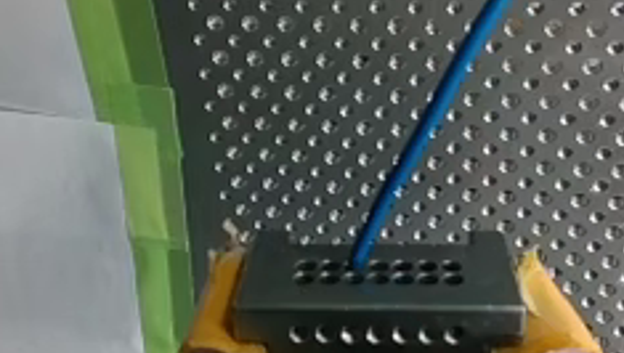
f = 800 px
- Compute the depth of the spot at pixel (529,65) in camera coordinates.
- 0.407 m
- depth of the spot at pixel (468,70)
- 0.417 m
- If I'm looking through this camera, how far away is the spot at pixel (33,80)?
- 0.487 m
